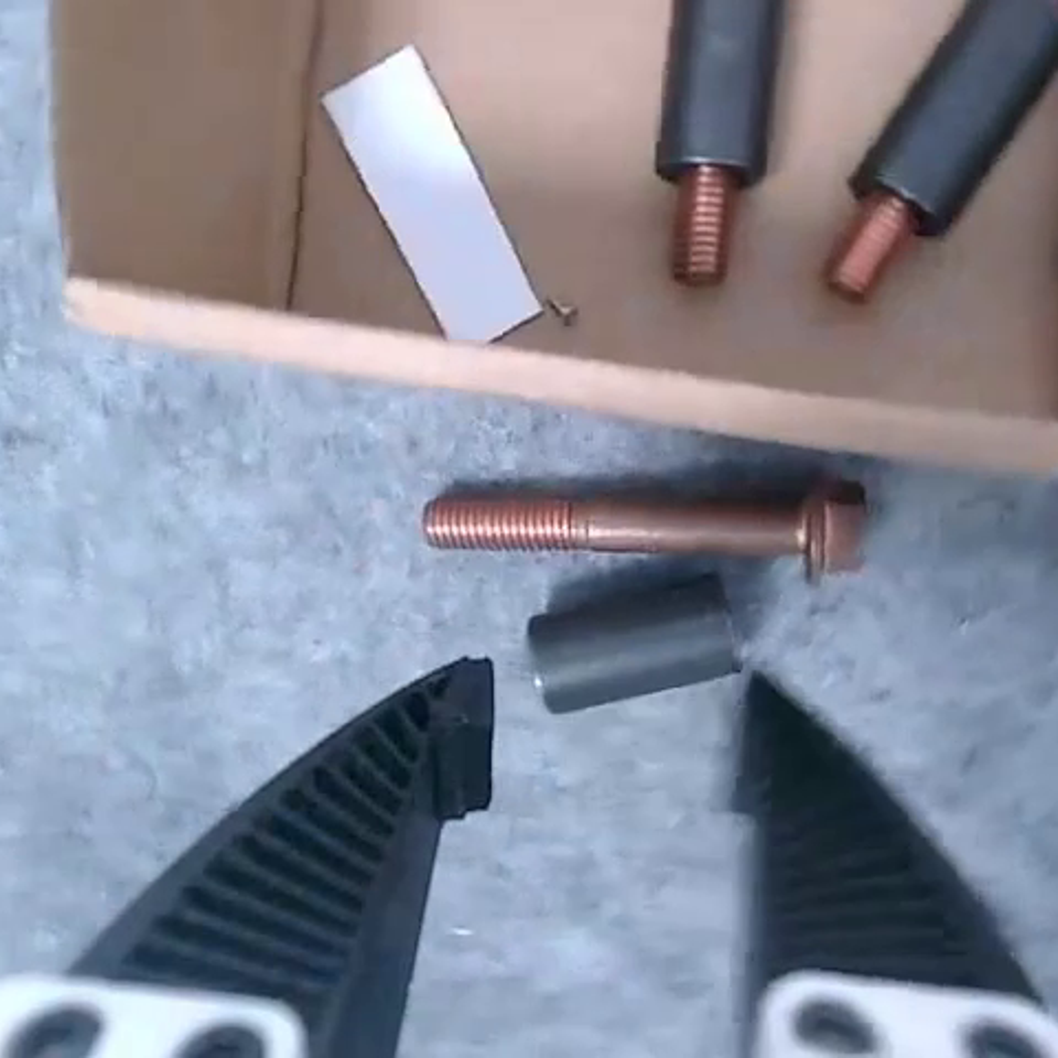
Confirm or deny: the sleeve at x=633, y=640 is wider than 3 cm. no
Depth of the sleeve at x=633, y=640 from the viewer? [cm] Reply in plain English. In camera coordinates, the sleeve at x=633, y=640 has a depth of 16.4 cm.
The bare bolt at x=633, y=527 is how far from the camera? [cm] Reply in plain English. The depth of the bare bolt at x=633, y=527 is 16.8 cm.
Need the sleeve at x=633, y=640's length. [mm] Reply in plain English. A ruler laid along the sleeve at x=633, y=640 would read about 34 mm.
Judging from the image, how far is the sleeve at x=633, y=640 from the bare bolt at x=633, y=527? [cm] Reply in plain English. Straight-line distance, the sleeve at x=633, y=640 to the bare bolt at x=633, y=527: 1.9 cm.
